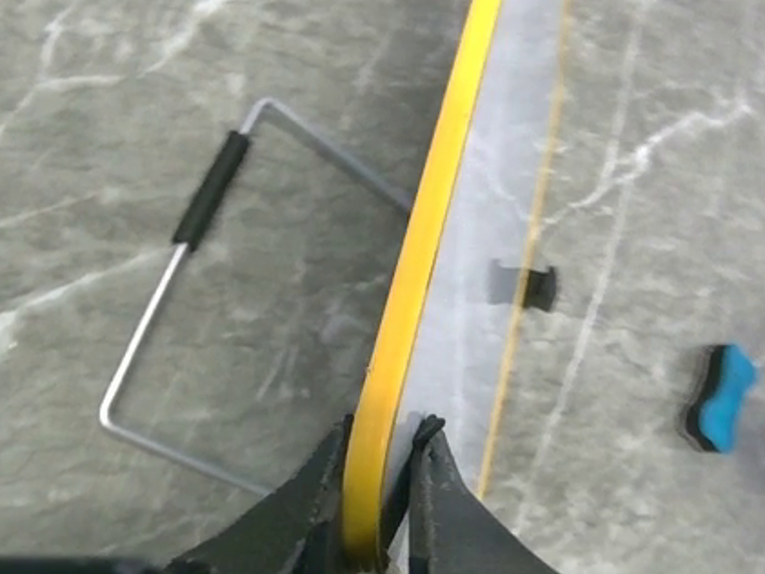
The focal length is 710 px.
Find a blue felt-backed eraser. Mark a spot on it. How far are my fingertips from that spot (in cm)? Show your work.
Where the fingertips would meet: at (387, 441), depth: about 14.9 cm
Blue felt-backed eraser: at (731, 375), depth: about 46.1 cm
Ahead = object depth - fingertip depth = 46.1 - 14.9 = 31.2 cm
Right of the fingertips: about 21.1 cm
Down from the fingertips: about -0.6 cm
Distance = sqrt(ahead^2 + right^2 + down^2) = sqrt(31.2^2 + 21.1^2 + (-0.6)^2) = 37.7 cm
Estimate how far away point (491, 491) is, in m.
0.367
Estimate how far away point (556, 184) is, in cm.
41.0
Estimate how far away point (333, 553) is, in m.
0.099
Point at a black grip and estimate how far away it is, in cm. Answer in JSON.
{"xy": [209, 197], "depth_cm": 29.0}
